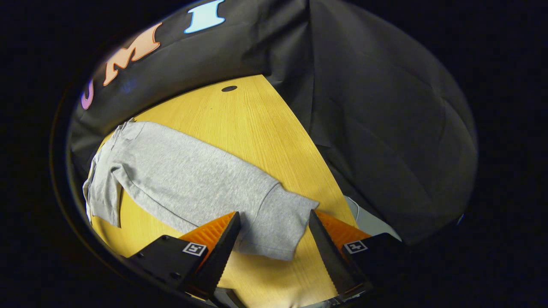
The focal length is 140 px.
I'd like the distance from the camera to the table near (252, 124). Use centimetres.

Its depth is about 25.8 centimetres.

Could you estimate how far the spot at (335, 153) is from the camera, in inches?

About 27.3 inches from the camera.

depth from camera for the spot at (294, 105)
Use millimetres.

681 millimetres from the camera.

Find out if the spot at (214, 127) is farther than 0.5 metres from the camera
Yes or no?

No

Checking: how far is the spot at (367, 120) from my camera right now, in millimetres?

I'd estimate 417 millimetres.

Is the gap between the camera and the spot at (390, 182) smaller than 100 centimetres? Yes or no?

Yes

